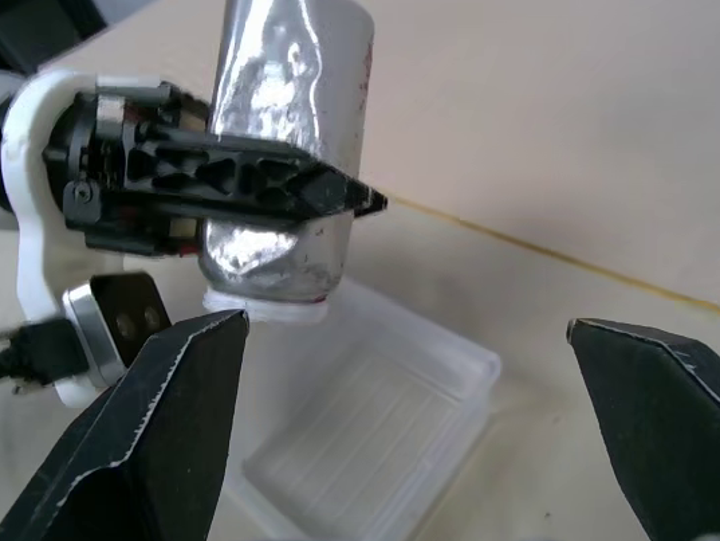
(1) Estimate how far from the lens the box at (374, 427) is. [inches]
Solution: That's 9.8 in.
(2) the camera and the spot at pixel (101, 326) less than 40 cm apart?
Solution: Yes
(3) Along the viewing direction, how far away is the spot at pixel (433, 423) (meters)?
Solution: The depth is 0.241 m.
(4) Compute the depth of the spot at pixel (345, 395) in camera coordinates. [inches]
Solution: Depth: 10.4 in.
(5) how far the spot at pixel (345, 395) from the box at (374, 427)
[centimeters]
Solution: Roughly 2.4 cm in a straight line.
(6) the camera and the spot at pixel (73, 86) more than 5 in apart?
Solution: Yes
